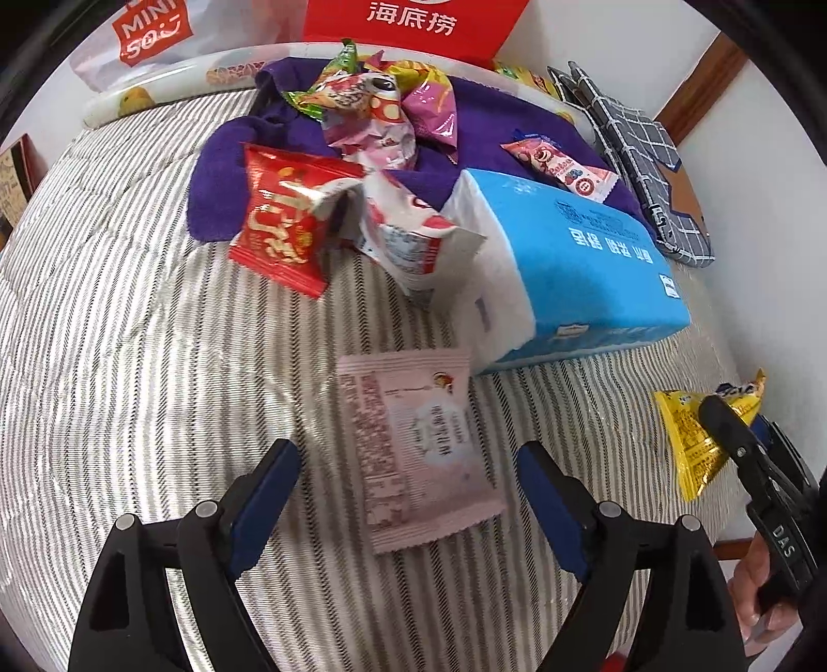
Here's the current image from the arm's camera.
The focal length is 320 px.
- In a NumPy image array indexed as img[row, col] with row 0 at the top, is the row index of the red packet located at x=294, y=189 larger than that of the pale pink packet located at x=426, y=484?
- no
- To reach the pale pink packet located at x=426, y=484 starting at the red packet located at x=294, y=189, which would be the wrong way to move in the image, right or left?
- left
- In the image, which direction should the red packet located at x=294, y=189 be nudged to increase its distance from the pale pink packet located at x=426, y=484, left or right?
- left
